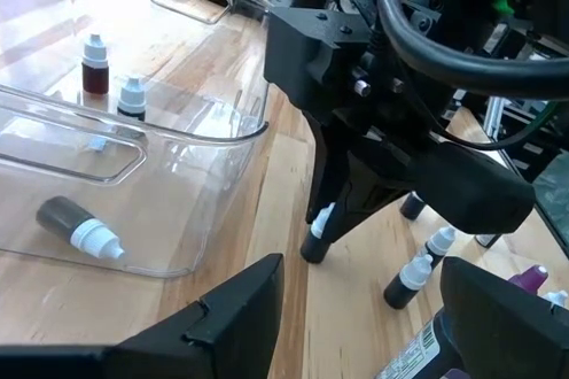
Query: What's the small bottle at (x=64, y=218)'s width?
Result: 1.9 centimetres
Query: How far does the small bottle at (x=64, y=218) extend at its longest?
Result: 4.9 centimetres
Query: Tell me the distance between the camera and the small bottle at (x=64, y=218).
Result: 19.4 centimetres
